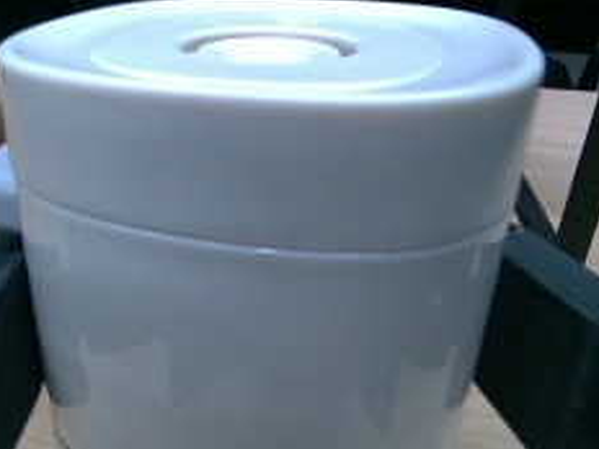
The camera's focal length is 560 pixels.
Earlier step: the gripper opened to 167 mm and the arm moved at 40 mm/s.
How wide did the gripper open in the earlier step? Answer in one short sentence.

The gripper opened to 167 mm.

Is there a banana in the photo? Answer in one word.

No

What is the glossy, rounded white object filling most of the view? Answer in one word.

Container

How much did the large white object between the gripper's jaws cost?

The photo doesn't show what it cost, so I can't tell.

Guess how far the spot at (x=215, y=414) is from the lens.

6.6 centimetres.

